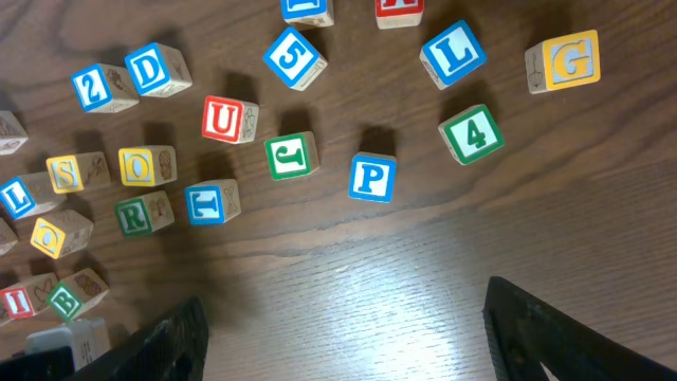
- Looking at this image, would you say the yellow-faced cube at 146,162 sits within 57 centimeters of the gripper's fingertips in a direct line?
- Yes
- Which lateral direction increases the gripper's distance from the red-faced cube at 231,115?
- Right
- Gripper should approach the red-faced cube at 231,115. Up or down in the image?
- Up
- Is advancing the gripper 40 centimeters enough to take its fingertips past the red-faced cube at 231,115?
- Yes
